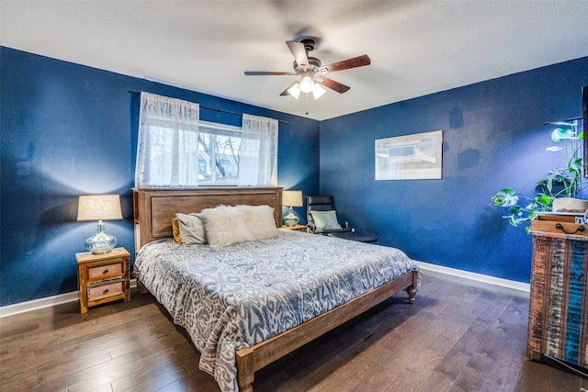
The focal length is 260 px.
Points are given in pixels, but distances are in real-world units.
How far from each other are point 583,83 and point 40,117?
18.8 ft

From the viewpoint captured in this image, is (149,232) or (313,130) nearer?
(149,232)

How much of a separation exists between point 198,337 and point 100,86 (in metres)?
3.03

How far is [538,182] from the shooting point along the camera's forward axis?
112 inches

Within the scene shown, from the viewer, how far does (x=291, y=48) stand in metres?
2.08

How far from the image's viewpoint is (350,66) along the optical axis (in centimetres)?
228

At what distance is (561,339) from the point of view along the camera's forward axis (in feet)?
5.81

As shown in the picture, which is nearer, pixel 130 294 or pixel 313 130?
pixel 130 294

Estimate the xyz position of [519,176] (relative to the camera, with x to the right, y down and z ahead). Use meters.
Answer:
(2.74, -0.23, 3.12)

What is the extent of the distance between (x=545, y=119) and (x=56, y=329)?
5.44 m

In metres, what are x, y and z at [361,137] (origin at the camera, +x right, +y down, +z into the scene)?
(1.25, -1.09, 4.76)

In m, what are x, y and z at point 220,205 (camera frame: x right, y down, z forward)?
(-1.05, 0.13, 3.65)

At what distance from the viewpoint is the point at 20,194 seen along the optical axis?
2.60 metres

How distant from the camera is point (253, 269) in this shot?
2.09m

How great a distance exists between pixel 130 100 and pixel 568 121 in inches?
199

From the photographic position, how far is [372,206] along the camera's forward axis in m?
4.62

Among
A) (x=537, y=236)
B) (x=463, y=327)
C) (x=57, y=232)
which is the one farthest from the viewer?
(x=57, y=232)

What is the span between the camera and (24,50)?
8.50 ft

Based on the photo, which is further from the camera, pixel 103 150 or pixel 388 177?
pixel 388 177

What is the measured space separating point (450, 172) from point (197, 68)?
3629mm

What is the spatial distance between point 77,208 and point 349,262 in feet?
9.85

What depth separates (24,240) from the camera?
2.62 m

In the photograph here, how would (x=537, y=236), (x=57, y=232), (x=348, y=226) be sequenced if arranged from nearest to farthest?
(x=537, y=236) < (x=57, y=232) < (x=348, y=226)
